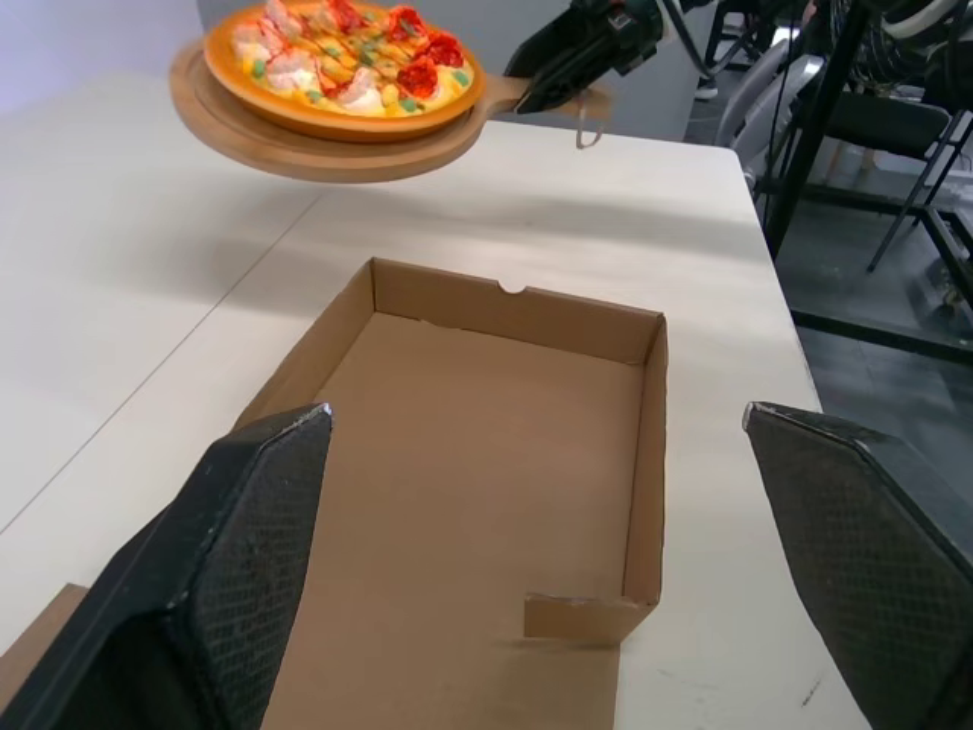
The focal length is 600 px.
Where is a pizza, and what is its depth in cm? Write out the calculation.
Position in the image: (339, 57)
Edges: (233, 46), (473, 70)
Span in the image = sqrt((473 - 233)^2 + (70 - 46)^2) = 241 px
Physical span ≈ 13.9 cm
Depth = focal length * physical span / span in the image = 600 * 13.9 / 241 = 34.6 cm
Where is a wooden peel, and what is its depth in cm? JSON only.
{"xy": [207, 107], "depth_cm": 32.4}
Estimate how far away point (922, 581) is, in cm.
6.1
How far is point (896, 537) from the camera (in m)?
0.064
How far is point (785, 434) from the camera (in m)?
0.087
